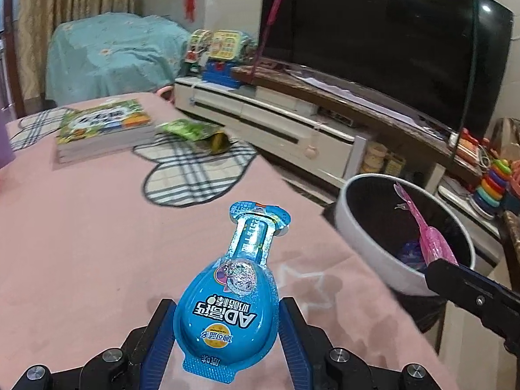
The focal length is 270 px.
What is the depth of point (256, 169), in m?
0.356
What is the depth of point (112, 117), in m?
0.420
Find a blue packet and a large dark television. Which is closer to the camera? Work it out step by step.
Blue packet: at (227, 316), depth ≈ 10.3 cm
Large dark television: at (385, 35), depth ≈ 75.8 cm
Depths: 10.3 < 75.8
Closer: blue packet
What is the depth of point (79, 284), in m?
0.210
